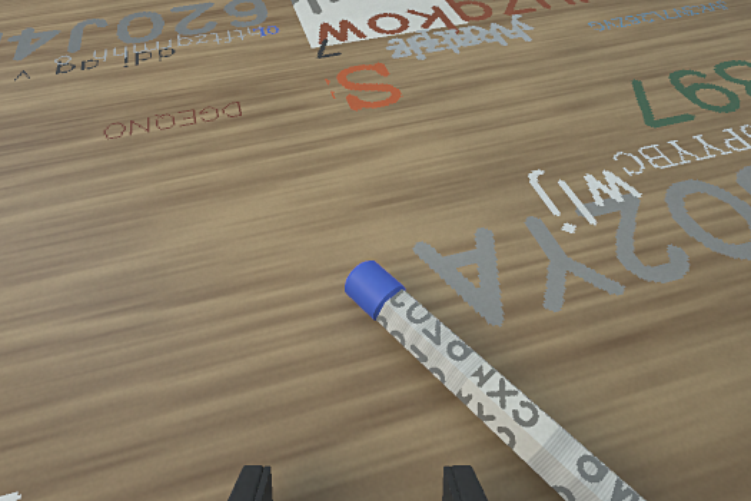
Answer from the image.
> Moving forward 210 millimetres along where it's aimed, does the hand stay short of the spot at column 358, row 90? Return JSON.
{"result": false}
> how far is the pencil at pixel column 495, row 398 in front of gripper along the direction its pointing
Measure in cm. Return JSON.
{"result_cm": 0.9}
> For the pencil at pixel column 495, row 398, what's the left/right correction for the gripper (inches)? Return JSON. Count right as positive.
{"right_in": 1.1}
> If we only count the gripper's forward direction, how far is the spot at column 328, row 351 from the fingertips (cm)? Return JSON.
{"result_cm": 2.7}
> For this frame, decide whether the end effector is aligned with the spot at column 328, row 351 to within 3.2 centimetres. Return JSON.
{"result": true}
